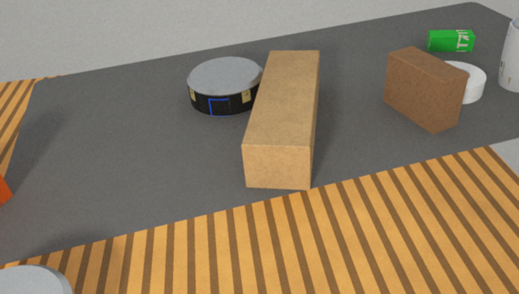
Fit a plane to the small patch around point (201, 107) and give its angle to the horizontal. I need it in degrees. 90
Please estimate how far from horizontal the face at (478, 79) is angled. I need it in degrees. 0
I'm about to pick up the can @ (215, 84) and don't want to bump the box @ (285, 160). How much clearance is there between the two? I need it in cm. 0.5
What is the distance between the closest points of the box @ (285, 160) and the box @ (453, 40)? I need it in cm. 16.5
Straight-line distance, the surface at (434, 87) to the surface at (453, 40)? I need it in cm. 18.8
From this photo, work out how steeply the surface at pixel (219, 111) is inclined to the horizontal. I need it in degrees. 90
